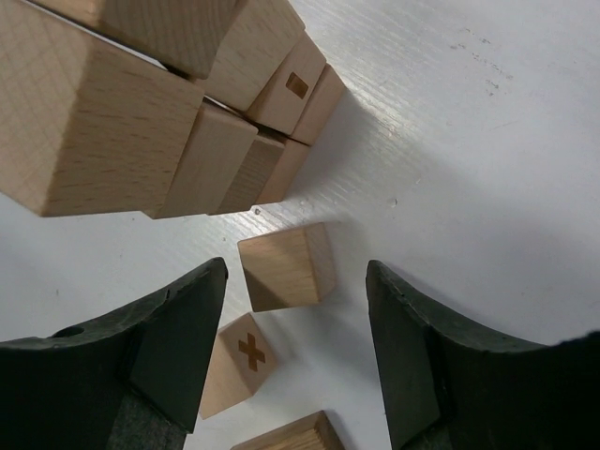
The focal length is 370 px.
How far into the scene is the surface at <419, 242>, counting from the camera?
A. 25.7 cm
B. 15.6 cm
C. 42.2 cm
B
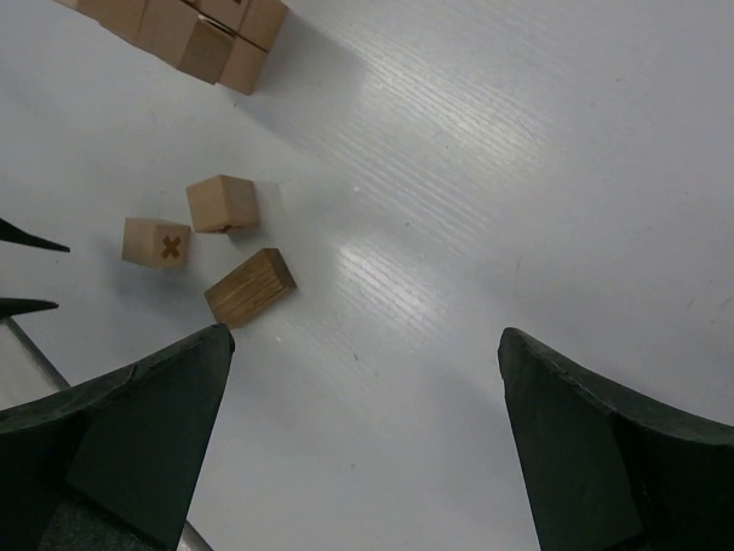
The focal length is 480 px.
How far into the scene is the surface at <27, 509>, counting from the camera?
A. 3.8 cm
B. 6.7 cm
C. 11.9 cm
B
